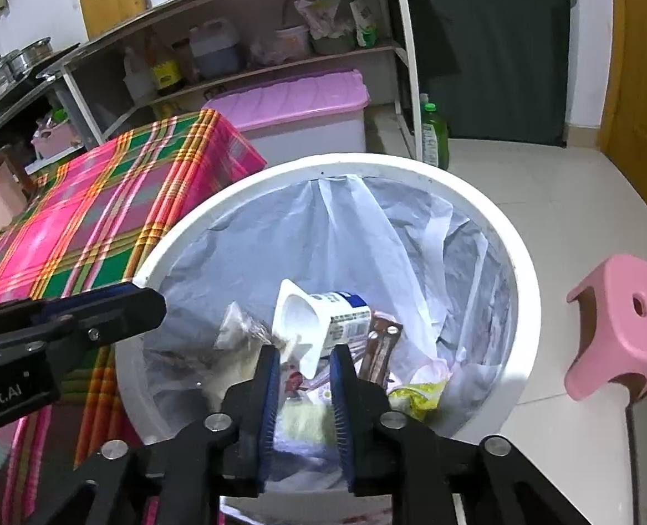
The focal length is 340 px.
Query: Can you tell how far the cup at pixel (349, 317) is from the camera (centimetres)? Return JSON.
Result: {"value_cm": 25.0}
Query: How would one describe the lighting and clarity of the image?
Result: The scene is evenly lit and the image is reasonably clear.
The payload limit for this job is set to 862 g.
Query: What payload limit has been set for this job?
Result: 862 g
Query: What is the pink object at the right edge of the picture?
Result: A small plastic stool
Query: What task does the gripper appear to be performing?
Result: Putting rubbish into a bin
